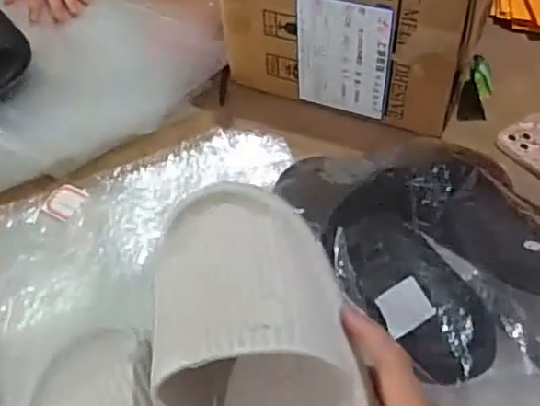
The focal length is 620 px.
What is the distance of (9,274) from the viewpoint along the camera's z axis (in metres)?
0.556

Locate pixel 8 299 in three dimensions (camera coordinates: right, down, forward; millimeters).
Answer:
(-222, 79, 547)

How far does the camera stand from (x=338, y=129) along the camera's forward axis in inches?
29.14

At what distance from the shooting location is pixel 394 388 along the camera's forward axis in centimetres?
34.9

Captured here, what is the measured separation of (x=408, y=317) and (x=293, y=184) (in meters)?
0.183

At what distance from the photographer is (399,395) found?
347 millimetres

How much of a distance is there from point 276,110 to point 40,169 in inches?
11.30

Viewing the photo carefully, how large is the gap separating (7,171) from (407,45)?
1.485 ft

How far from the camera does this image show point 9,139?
718mm

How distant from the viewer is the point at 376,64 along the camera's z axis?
671mm

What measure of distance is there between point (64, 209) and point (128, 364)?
0.691ft

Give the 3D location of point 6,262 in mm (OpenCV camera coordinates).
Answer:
(-232, 50, 561)

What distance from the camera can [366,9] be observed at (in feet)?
2.038

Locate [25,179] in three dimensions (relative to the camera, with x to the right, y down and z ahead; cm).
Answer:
(-26.5, -2.9, 67.6)

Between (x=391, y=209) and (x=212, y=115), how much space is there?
0.302 metres

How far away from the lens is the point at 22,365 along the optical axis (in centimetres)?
52.0

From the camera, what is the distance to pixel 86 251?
22.63 inches
